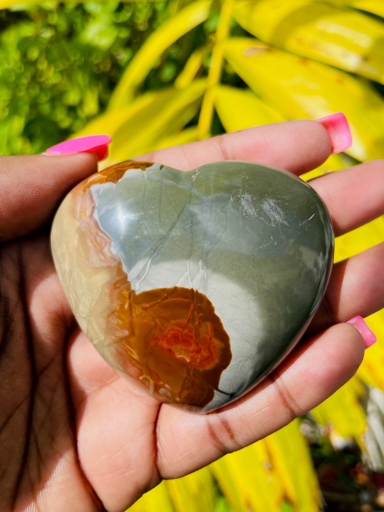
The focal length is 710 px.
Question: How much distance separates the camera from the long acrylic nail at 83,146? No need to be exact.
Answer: approximately 20 centimeters

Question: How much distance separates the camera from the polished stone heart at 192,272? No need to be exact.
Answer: approximately 17 centimeters

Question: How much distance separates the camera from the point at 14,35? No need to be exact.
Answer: approximately 24 centimeters

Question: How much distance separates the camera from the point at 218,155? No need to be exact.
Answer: approximately 21 centimeters

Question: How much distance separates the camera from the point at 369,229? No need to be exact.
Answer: approximately 21 centimeters

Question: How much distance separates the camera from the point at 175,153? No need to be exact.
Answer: approximately 21 centimeters

